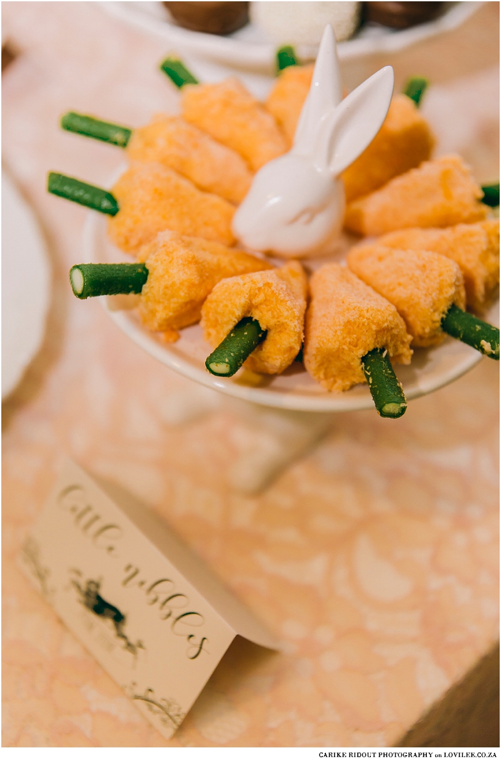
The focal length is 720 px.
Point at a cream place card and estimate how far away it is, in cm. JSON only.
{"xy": [133, 596], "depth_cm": 26.5}
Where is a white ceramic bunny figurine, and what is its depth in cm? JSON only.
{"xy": [313, 164], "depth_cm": 25.4}
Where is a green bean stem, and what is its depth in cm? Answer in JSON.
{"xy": [107, 279], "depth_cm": 23.6}
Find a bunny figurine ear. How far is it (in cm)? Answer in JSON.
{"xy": [320, 93], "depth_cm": 24.5}
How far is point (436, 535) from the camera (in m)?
0.322
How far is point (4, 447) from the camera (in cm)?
33.1
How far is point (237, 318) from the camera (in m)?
0.234
